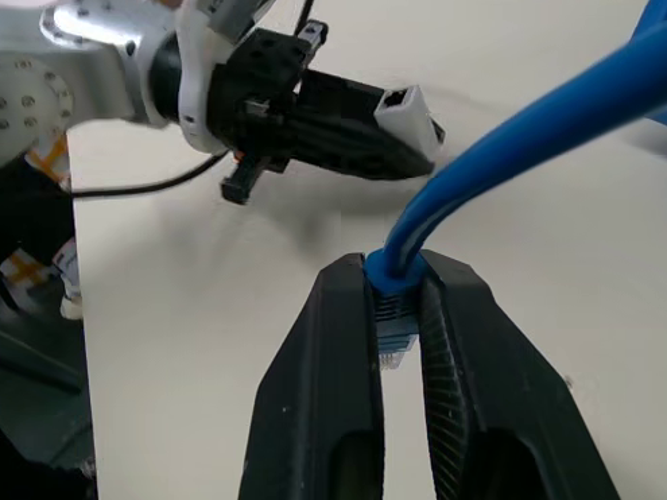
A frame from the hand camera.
Q: Is the distance from the camera to the spot at pixel (636, 77) smaller than the distance from the camera to the spot at pixel (218, 233)? Return a boolean.
A: true
Q: Give me the depth of the spot at pixel (445, 360). Reply in plain English.
A: The spot at pixel (445, 360) appears at a camera distance of 70 millimetres.
Q: How much distance lies between the spot at pixel (41, 142) and the spot at pixel (636, 77), point to point? Reply in plain English.
A: The direct distance between the spot at pixel (41, 142) and the spot at pixel (636, 77) works out to 279 millimetres.
Q: What's the distance to the spot at pixel (399, 256) from the camera position? Reply in plain English.
A: Measured from the camera, the spot at pixel (399, 256) is 81 millimetres away.
Q: Which is nearer in depth, the spot at pixel (169, 283) or the spot at pixel (41, 142)? Reply in plain English.
A: The spot at pixel (169, 283) and the spot at pixel (41, 142) differ in depth, and the closer of them is the spot at pixel (41, 142).
